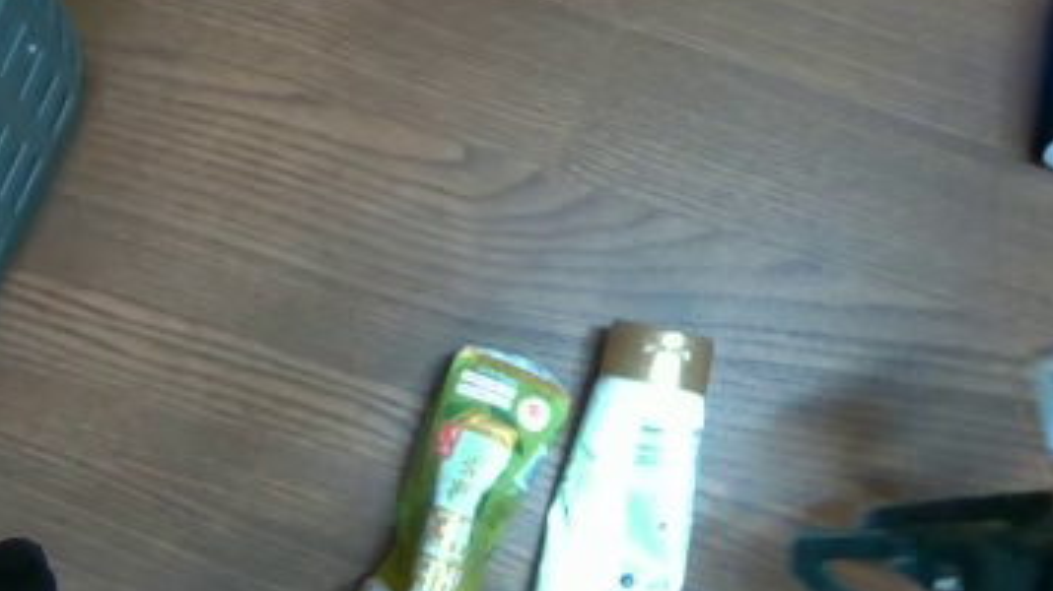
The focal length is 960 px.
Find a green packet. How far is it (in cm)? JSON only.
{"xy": [501, 406], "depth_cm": 40.1}
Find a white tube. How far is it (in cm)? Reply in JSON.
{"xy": [613, 559], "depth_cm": 40.6}
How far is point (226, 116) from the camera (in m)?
0.462
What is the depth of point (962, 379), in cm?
47.7
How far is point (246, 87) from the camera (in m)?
0.466
